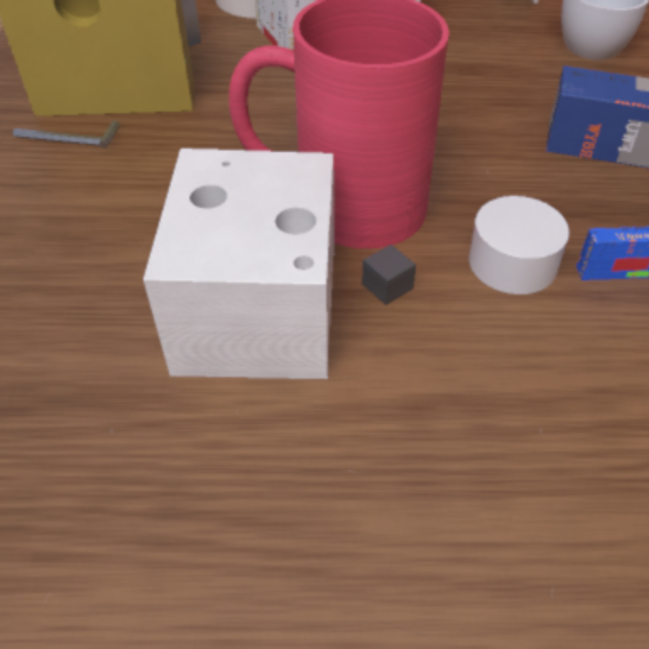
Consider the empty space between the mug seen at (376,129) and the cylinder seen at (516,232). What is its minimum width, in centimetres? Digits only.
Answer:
3.3
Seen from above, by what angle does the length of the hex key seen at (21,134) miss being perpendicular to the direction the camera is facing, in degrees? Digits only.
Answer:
9
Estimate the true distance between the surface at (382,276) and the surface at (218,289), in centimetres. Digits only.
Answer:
9.7
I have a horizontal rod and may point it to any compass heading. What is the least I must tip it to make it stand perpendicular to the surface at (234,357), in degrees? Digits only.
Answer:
0
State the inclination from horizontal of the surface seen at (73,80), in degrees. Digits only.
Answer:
90
